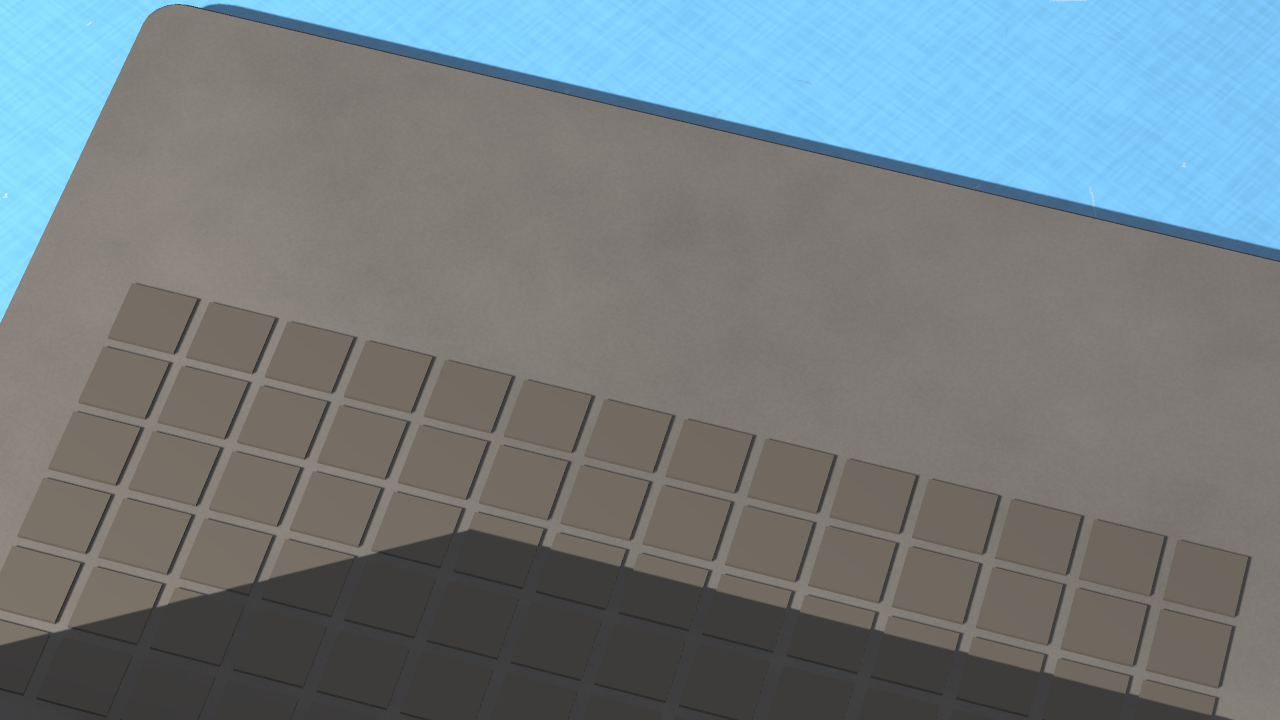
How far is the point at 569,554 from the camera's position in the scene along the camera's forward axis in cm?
87.5

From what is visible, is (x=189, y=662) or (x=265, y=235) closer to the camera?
(x=189, y=662)

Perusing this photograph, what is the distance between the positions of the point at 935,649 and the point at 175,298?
0.195 metres

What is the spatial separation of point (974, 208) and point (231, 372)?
0.590 feet

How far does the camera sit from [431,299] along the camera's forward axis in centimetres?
91.7

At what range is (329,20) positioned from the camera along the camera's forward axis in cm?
98.2

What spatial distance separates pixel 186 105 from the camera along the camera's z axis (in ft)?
3.114

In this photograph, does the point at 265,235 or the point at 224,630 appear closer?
the point at 224,630

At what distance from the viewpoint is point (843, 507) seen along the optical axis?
88.4 centimetres

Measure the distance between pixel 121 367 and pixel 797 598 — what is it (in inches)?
6.47

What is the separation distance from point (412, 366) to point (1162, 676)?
7.25 inches

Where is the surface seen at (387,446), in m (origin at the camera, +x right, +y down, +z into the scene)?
(-0.057, 0.019, 0.891)

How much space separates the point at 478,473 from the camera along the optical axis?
88.8 centimetres

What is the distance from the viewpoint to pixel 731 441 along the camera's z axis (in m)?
0.894

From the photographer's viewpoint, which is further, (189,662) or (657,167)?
(657,167)

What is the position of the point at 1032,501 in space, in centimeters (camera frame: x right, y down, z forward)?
(8.8, 3.2, 88.7)

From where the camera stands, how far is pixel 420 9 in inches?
38.76

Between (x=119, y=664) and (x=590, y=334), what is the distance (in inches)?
5.37

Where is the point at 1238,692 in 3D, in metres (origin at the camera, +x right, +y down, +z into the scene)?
(0.130, 0.072, 0.859)

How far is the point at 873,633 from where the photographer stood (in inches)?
34.08

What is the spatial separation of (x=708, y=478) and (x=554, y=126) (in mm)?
108
